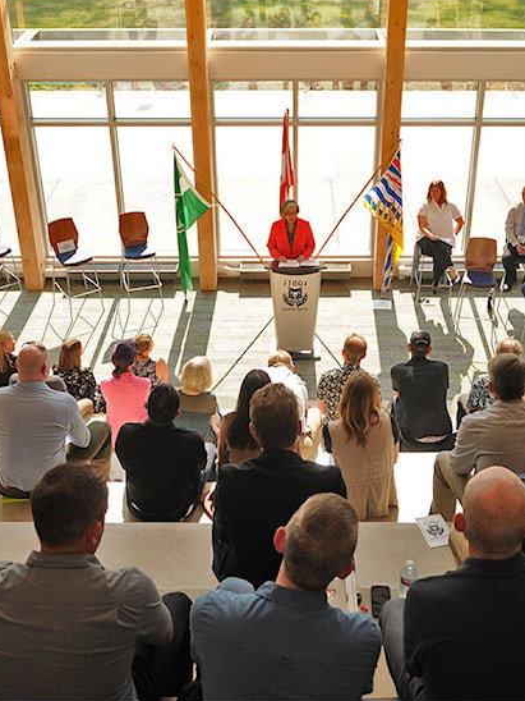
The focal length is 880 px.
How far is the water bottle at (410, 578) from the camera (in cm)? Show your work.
Edges: (405, 562), (406, 594)
True size ≈ 14.5 cm
Apparent size = √((406 − 405)² + (594 − 562)²) = 32 px
Depth = focal length × true size / apparent size = 880 × 14.5 / 32 = 398.8 cm
